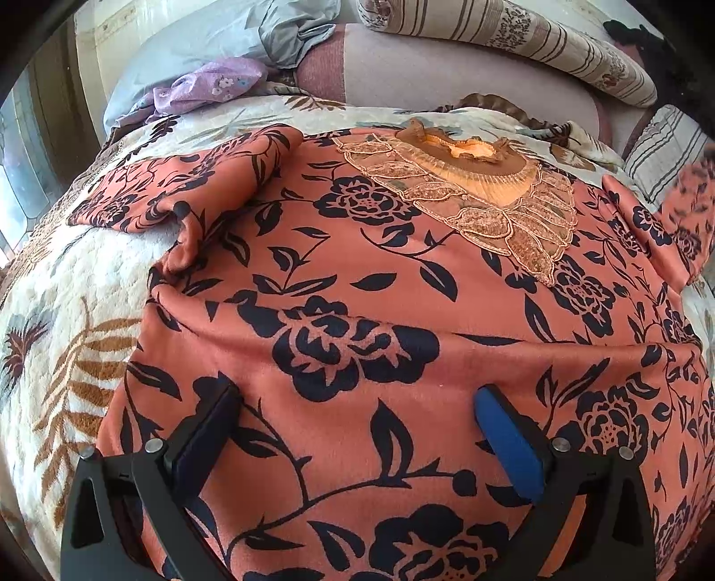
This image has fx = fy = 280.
From where this photo was taken, how far away is point [130, 252]?
16.0 centimeters
Does point [484, 259] lie beyond 40 centimeters of the camera?
no
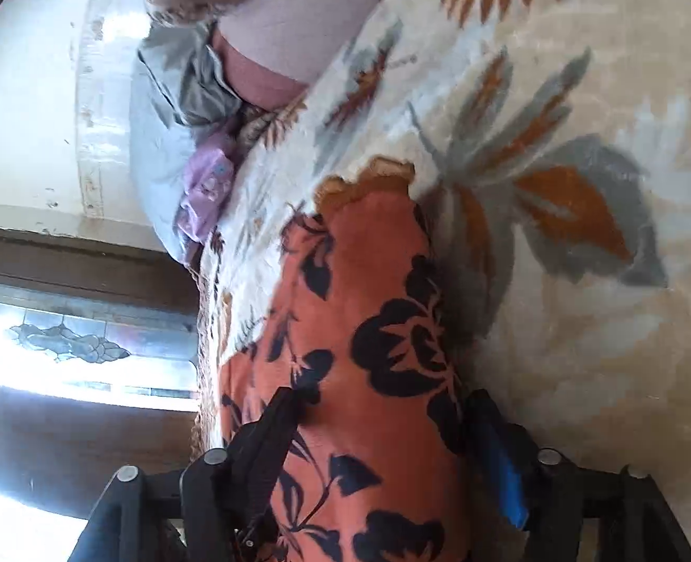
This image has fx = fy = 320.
From where this photo was taken, how far away is point [289, 391]?
11.1 centimeters
Does point [358, 344] lie beyond 6.3 centimeters of the camera?
yes
